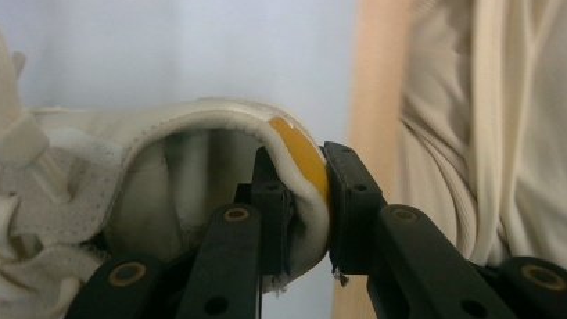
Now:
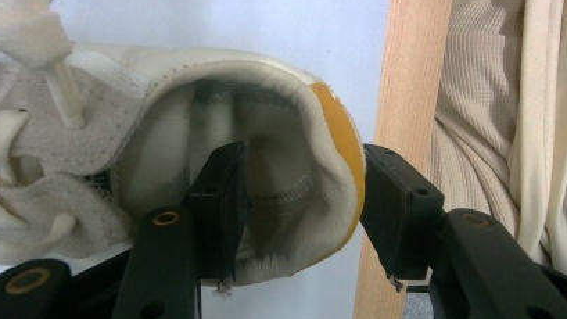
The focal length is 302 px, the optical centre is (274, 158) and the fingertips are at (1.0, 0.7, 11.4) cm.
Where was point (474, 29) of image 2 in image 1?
[432, 46]
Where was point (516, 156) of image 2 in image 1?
[472, 156]
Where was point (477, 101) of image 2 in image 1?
[437, 109]
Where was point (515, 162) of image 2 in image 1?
[471, 162]
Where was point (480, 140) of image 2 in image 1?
[441, 142]
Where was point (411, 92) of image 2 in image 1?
[376, 94]
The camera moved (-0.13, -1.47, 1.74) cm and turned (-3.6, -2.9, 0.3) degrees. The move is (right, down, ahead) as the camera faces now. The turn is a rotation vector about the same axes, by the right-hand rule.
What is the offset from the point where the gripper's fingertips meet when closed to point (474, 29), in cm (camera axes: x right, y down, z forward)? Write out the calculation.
In image 1: (432, 46)
Lens distortion: small
Corrected for the turn = (432, 46) rotated by (3.6, 2.9, -0.3) degrees = (456, 19)
Parallax in x = 456 - 474 = -18 px
Pixels from centre = 456 - 274 = 182 px
Depth = (focal length · move right - pixels from centre · move ahead) / parallax = (302 · (-0.13) - 182 · 1.74) / (-18) = (-39.26 - 316.68) / (-18) = -355.94 / (-18) = 19.8 cm
Right of the camera ≈ 13.3 cm
Down from the camera ≈ -8.5 cm
From the fingertips = (right, down, depth) - fingertips = (13.3, -8.5, 19.8) - (1.0, 0.7, 11.4) = (12.3, -9.2, 8.4) cm
Between the fingers? no
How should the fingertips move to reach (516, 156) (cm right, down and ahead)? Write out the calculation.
In image 1: (472, 156)
Lens distortion: small
Corrected for the turn = (472, 156) rotated by (3.6, 2.9, -0.3) degrees = (495, 135)
Parallax in x = 495 - 516 = -21 px
Pixels from centre = 495 - 274 = 221 px
Depth = (focal length · move right - pixels from centre · move ahead) / parallax = (302 · (-0.13) - 221 · 1.74) / (-21) = (-39.26 - 384.54) / (-21) = -423.8 / (-21) = 20.2 cm
Right of the camera ≈ 16.4 cm
Down from the camera ≈ -0.2 cm
From the fingertips = (right, down, depth) - fingertips = (16.4, -0.2, 20.2) - (1.0, 0.7, 11.4) = (15.4, -0.9, 8.8) cm
Between the fingers? no
